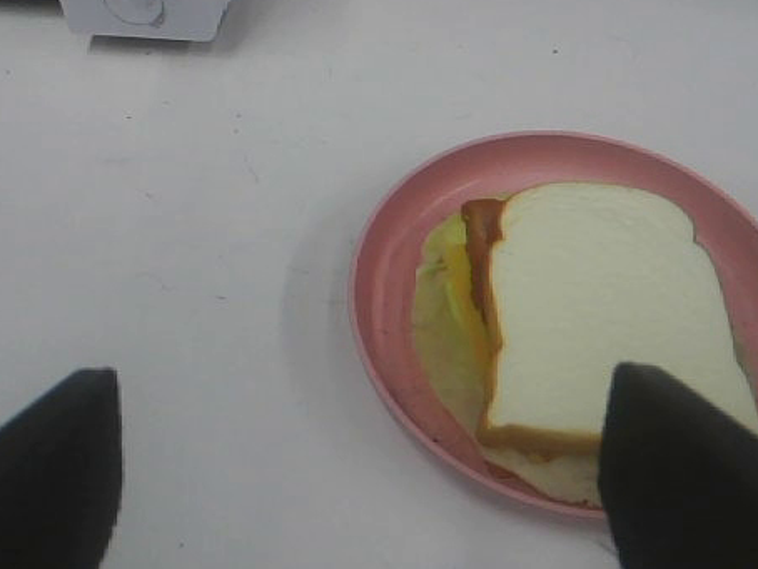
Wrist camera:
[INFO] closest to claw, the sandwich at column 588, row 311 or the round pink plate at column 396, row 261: sandwich
